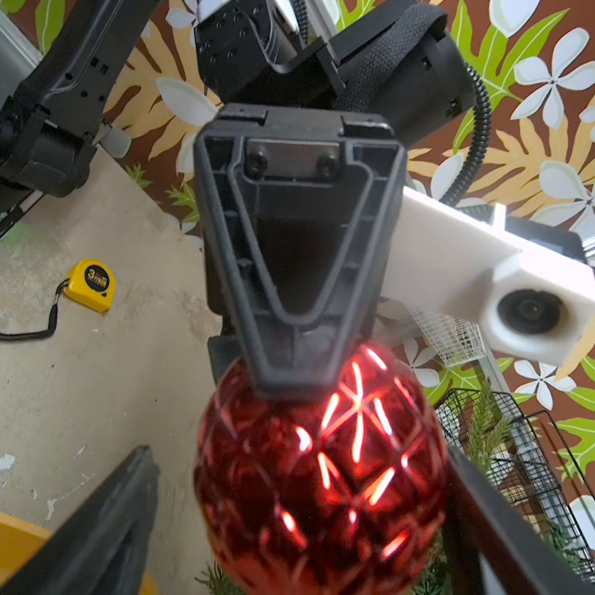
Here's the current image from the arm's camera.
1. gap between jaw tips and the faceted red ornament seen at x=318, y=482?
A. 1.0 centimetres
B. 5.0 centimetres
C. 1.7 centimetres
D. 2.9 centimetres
D
